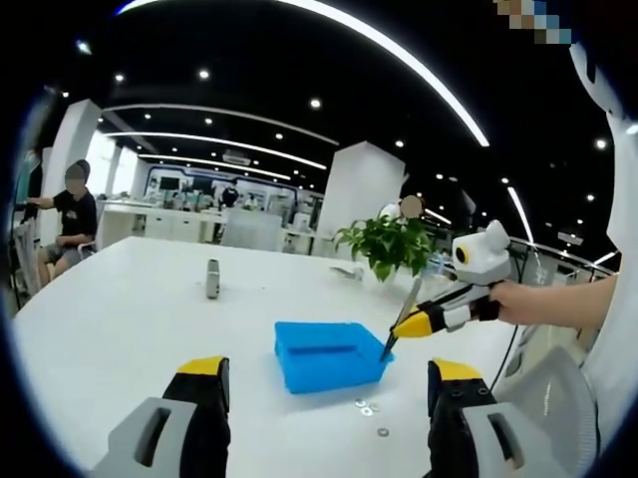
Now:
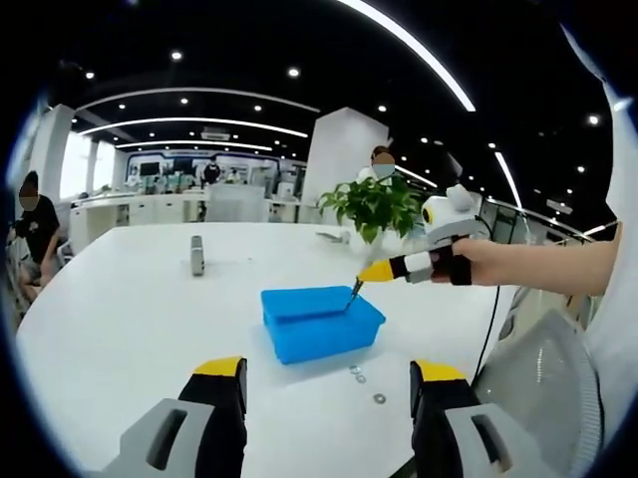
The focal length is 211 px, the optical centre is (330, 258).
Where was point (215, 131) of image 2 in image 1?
[237, 155]
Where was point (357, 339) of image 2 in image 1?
[365, 374]
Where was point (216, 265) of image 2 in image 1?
[231, 290]
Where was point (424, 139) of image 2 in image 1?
[439, 176]
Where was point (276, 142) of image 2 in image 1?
[295, 172]
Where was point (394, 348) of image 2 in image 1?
[401, 385]
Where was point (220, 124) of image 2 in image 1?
[242, 149]
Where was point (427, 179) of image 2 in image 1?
[441, 216]
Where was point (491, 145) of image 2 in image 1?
[504, 180]
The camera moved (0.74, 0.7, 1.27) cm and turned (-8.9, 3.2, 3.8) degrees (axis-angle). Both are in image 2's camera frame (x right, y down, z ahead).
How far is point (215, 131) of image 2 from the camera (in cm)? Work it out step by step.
In image 1: (237, 155)
Lens distortion: too large to triangulate
Estimated depth: about 381.2 cm
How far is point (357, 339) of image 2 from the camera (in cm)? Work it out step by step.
In image 1: (365, 374)
Lens distortion: too large to triangulate
Estimated depth: about 29.3 cm
